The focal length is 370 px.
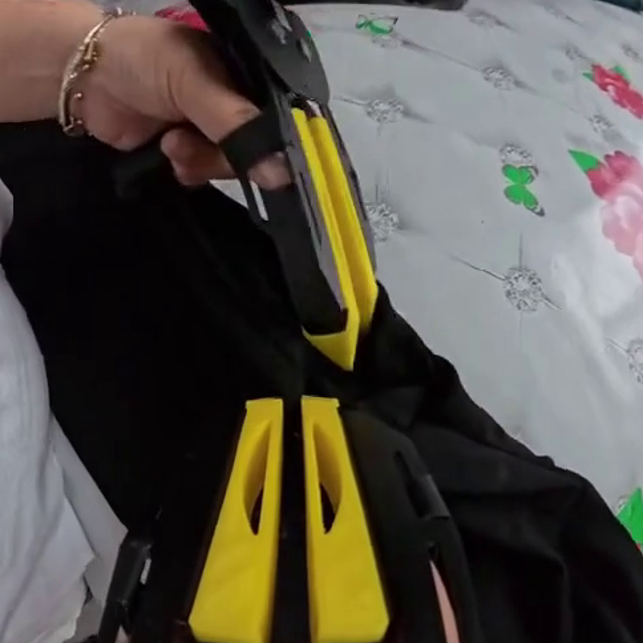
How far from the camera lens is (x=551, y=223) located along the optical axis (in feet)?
0.919

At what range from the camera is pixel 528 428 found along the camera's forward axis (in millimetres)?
237

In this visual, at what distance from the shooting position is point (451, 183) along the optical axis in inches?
11.59

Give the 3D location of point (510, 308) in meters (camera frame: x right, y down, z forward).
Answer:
(0.139, -0.014, 0.263)

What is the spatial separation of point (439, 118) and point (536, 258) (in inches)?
5.90

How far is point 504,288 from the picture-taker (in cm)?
26.7

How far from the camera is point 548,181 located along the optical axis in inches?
11.49

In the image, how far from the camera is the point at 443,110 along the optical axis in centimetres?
31.9

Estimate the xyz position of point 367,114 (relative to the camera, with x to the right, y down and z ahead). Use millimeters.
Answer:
(45, -188, 321)

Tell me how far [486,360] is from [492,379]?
13 millimetres

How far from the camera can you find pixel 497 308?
263 millimetres

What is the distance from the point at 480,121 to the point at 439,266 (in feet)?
0.531

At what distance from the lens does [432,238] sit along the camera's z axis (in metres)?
0.282

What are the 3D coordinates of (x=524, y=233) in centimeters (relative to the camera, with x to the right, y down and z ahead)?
(16.1, -7.6, 27.9)

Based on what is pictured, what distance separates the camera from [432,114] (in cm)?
31.8

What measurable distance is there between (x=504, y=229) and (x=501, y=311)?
6.9 centimetres

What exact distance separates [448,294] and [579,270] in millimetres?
119

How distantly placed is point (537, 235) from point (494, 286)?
6.3cm
